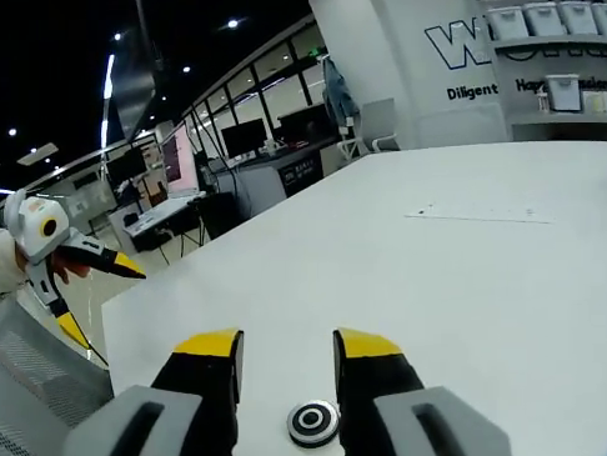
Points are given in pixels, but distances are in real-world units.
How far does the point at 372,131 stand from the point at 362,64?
686 mm

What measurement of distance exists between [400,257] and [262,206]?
89.19 inches

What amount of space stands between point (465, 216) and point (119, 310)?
27.83 inches

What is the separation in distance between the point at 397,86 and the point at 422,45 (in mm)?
518

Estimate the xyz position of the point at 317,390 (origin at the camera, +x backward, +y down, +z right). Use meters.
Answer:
(-0.217, 0.154, 0.017)

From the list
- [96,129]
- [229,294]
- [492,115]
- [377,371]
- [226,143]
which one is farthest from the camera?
[96,129]

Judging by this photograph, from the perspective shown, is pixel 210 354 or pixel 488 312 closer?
pixel 210 354

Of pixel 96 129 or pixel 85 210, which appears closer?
pixel 96 129

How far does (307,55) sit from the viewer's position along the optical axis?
3302 millimetres

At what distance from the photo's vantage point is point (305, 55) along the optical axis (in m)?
3.318

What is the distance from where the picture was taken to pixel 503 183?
0.462 m

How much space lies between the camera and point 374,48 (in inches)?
78.77

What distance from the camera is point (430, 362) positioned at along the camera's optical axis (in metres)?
0.203

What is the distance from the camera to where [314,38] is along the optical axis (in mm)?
3061

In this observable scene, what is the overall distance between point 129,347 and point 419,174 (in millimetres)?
790

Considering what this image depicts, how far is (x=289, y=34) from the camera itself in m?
2.970

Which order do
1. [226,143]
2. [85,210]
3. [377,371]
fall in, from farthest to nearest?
[85,210] → [226,143] → [377,371]

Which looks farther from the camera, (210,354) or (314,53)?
(314,53)

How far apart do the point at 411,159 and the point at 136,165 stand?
373.8 cm

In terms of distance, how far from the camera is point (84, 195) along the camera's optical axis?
417.6cm

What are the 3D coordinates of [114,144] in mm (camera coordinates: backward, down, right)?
(-4461, -1763, -4103)

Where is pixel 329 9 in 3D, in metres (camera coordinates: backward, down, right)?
(-2.011, -2.211, 0.320)

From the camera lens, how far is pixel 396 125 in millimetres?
2197
